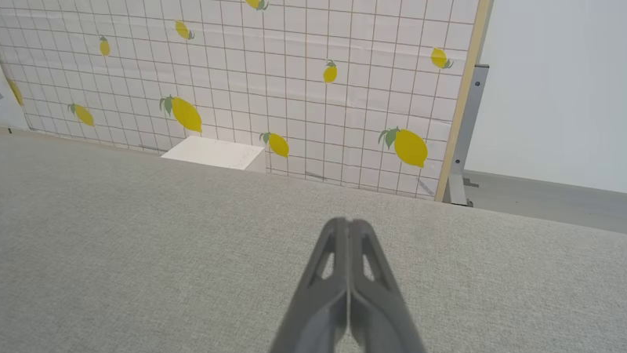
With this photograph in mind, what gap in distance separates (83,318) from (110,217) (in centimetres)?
12.5

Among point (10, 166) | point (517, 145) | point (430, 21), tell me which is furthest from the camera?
point (517, 145)

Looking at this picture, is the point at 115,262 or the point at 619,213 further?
the point at 619,213

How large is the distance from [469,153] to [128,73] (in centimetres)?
94.2

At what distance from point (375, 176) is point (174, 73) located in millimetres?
568

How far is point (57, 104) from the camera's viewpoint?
116.7cm

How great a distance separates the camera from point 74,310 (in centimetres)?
28.5

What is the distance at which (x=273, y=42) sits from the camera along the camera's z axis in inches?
35.10

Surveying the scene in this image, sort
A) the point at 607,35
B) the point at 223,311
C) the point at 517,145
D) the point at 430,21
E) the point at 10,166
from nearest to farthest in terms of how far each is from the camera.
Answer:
the point at 223,311 < the point at 10,166 < the point at 430,21 < the point at 607,35 < the point at 517,145

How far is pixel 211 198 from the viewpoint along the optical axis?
0.423 metres

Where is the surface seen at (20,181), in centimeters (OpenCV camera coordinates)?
(-32.5, 0.6, 44.4)

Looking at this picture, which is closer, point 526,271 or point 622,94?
point 526,271

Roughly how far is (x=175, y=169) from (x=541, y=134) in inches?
36.59

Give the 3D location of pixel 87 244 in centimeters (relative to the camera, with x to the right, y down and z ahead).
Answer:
(-19.7, 6.0, 34.6)

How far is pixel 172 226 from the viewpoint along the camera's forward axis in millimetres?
374

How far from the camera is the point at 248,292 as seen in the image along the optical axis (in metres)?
0.302

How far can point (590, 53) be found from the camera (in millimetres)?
876

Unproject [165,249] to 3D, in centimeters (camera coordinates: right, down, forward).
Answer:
(-12.7, 6.4, 34.2)

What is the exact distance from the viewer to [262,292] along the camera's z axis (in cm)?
30.1

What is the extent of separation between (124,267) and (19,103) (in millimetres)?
1182

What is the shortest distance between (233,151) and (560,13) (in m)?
0.841

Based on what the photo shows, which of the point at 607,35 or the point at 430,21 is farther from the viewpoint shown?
the point at 607,35

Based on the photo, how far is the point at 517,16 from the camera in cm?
88.5
